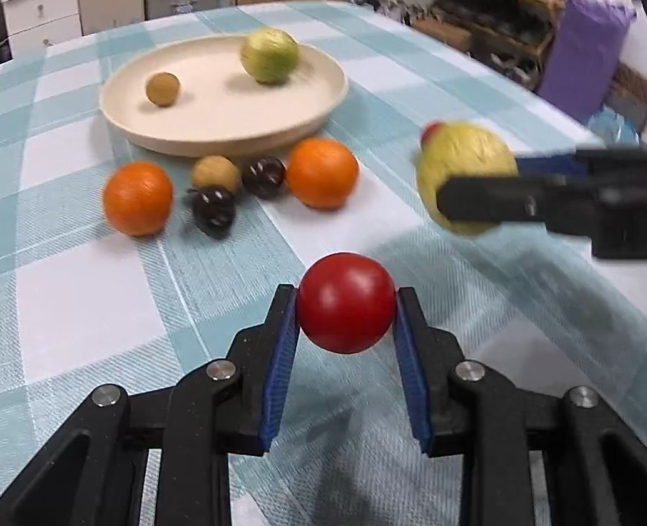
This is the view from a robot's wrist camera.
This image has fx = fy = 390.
Which of the point at (470, 426) and the point at (373, 200) is the camera farther from?
The point at (373, 200) is the more distant one.
Estimate depth: the point at (486, 11).
154.4 centimetres.
Find the real distance, not the image one, between the point at (198, 204) and the point at (470, 426).
approx 18.7 centimetres
what depth is the point at (306, 448) at
Estimated at 15.4 centimetres.
Guess how far the point at (285, 421) is from the lens.
Approximately 16.2 centimetres.
